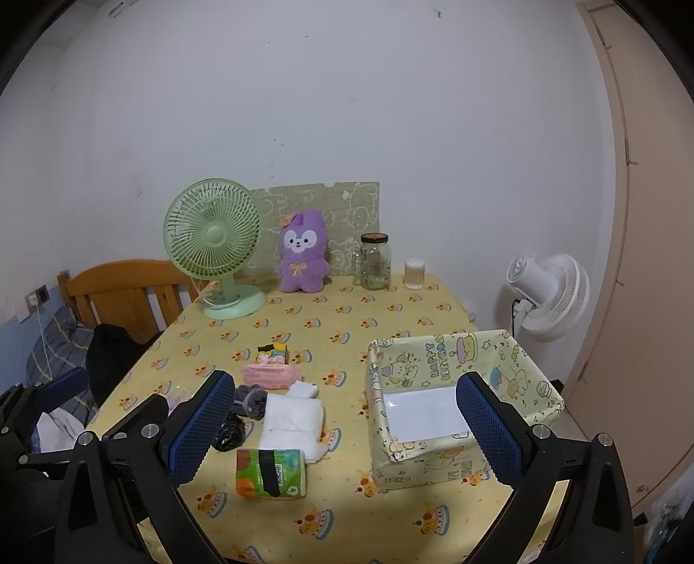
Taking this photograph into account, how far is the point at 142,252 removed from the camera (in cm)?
75.2

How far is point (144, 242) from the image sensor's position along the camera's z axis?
739 millimetres

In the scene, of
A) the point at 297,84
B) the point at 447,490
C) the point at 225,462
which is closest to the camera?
the point at 447,490

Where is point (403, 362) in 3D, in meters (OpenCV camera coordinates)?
(0.074, 0.083, 0.329)

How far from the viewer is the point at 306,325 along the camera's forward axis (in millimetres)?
560

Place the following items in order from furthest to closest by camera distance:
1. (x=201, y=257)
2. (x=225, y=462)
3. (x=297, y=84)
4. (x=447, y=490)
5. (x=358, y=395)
(x=297, y=84)
(x=201, y=257)
(x=358, y=395)
(x=225, y=462)
(x=447, y=490)

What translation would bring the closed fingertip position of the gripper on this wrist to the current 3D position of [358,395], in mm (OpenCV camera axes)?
(19, 105, 241)

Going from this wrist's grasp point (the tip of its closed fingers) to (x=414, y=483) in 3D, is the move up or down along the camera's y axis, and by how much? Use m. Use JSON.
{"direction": "down", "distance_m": 0.148}

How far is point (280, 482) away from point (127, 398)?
1.108 ft

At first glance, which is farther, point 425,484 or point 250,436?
point 250,436

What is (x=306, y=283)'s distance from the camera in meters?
0.70

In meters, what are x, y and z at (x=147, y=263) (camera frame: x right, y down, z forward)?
(-0.692, -0.119, 0.748)

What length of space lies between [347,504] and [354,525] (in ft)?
0.09

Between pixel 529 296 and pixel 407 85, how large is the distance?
719 millimetres

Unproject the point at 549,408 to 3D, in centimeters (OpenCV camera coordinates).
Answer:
(20.3, 10.9, 19.0)

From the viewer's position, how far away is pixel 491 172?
0.68 metres

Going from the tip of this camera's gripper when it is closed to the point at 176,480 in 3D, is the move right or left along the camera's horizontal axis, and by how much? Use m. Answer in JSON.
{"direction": "left", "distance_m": 0.050}

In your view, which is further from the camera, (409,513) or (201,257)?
(201,257)

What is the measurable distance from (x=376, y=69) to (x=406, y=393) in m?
0.81

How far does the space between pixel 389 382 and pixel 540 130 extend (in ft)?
3.14

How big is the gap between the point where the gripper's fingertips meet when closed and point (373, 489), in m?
0.20

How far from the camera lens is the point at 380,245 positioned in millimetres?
667

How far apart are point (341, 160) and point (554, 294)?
0.74 meters

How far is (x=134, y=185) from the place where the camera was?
25.70 inches

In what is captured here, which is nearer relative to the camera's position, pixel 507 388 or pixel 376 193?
pixel 507 388

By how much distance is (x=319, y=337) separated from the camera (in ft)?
1.69

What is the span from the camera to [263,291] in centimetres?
69.8
